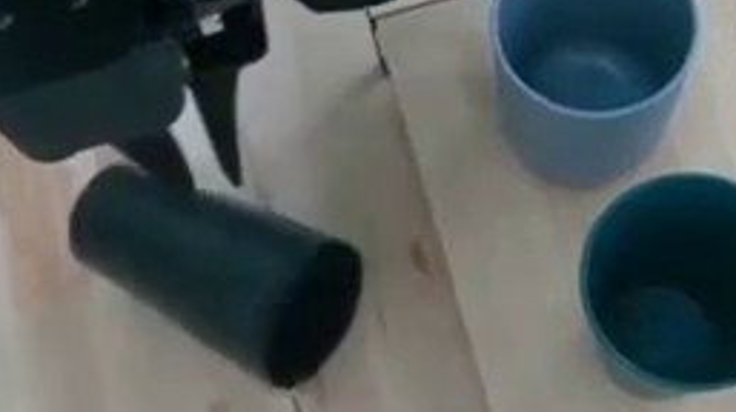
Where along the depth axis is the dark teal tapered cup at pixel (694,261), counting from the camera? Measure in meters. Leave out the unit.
0.413
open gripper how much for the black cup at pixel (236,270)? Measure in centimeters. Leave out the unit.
5.9
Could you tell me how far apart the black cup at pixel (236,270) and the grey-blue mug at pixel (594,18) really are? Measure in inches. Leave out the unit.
8.1
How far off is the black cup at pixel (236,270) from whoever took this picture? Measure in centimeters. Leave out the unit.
40.0
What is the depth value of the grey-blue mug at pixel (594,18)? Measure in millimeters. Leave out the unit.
445
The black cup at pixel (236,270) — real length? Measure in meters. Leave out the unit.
0.137
